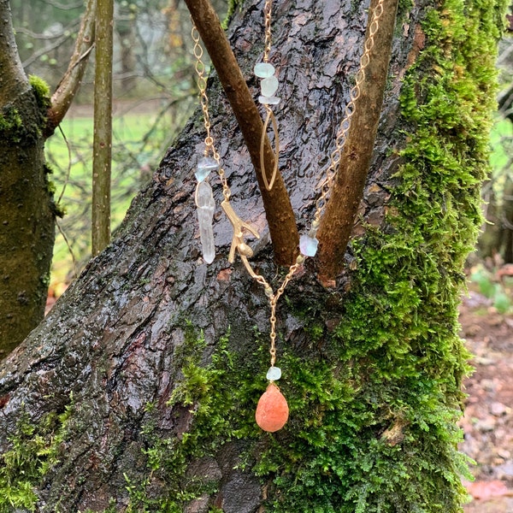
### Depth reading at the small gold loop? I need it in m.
0.310 meters

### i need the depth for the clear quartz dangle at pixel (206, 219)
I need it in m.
0.317 meters

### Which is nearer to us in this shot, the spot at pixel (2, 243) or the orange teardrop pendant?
the orange teardrop pendant

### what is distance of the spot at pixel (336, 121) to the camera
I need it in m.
0.356 meters

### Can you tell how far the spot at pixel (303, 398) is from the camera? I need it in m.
0.336 meters

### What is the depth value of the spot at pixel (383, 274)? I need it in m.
0.343 meters

